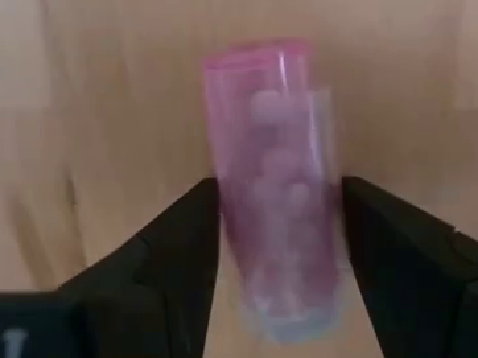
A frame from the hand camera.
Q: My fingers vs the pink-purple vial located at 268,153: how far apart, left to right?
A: 0.006 m left
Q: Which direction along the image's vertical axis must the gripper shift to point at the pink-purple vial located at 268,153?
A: up
